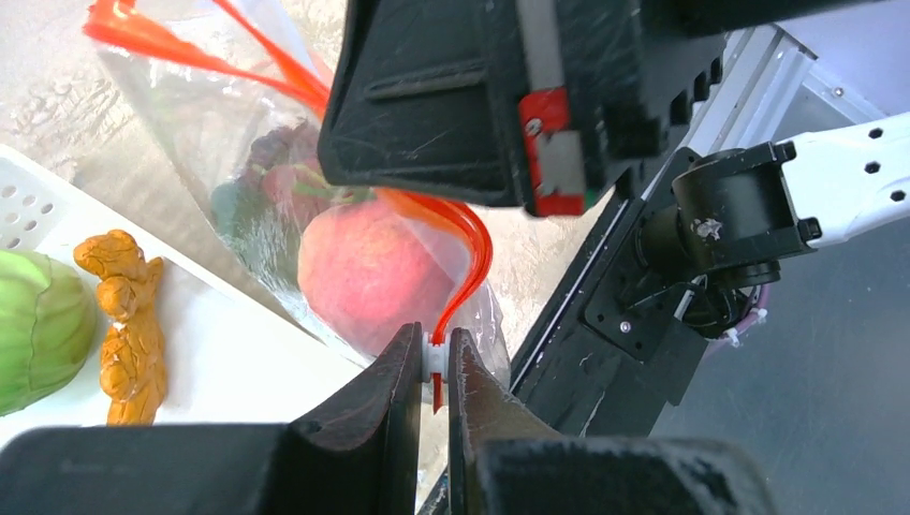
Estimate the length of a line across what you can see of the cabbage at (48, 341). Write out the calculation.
True size: about 8.0 cm
Edge pixels: (48, 258), (48, 394)
Size in pixels = 394 - 258 = 136 px
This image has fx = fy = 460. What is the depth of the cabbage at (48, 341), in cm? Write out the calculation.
Depth = focal length * true size / size in pixels = 460 * 8.0 / 136 = 27.1 cm
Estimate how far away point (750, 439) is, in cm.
39.7
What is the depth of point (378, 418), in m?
0.076
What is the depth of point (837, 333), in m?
0.434
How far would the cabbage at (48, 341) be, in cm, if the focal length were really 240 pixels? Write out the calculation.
Depth = focal length * true size / size in pixels = 240 * 8.0 / 136 = 14.1 cm
